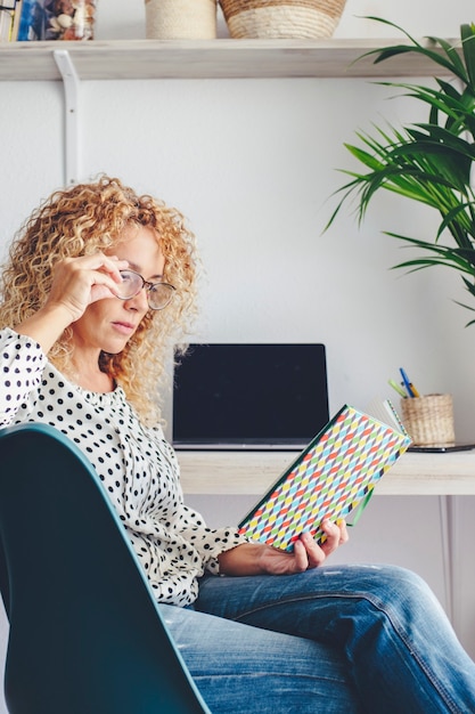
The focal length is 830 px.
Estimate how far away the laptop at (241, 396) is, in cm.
177.3
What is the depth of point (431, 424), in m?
1.692
